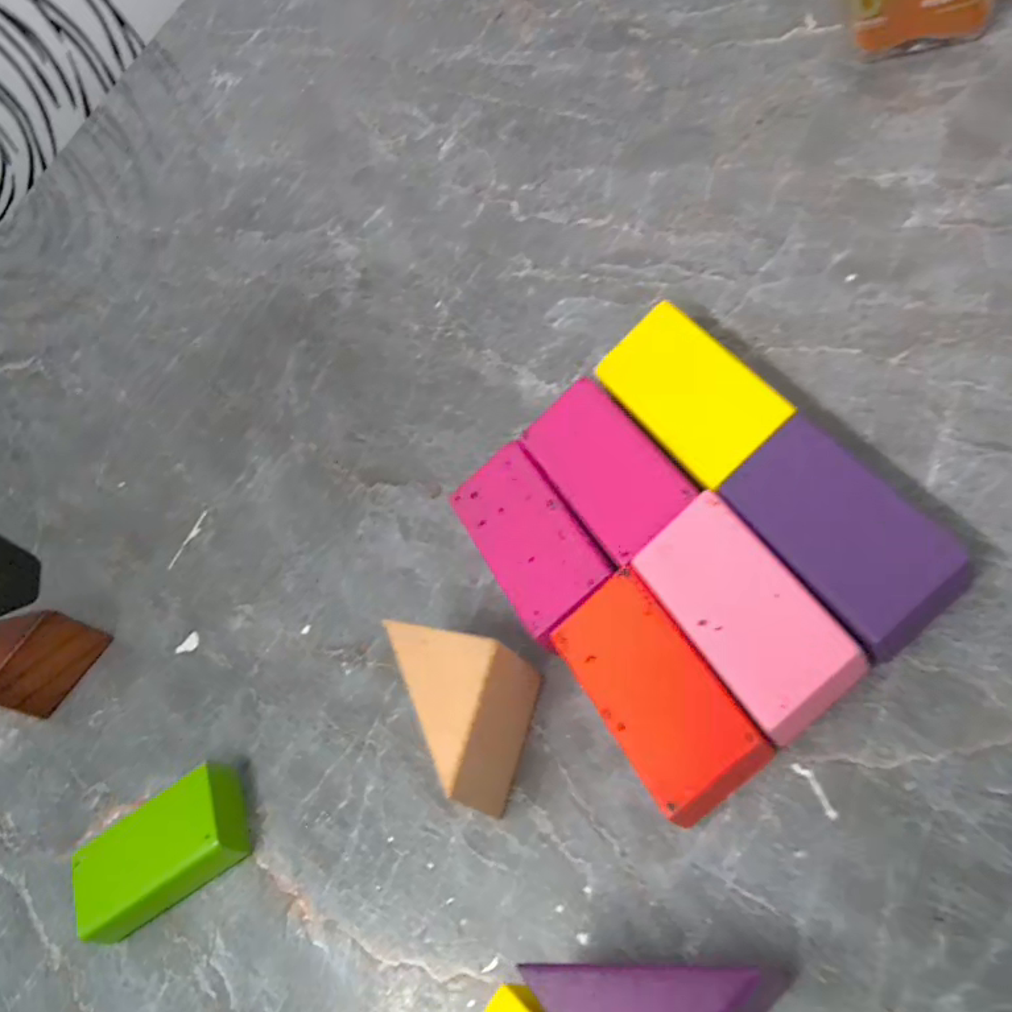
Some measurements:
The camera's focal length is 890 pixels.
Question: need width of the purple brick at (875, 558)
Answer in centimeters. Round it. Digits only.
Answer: 3

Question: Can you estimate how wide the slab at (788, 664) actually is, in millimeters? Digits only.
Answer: 29

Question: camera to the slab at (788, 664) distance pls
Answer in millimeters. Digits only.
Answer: 215

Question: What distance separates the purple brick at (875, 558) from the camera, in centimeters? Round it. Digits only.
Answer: 21

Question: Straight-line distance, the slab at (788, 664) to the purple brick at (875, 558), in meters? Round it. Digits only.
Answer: 0.03

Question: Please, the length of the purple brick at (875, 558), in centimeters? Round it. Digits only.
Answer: 6

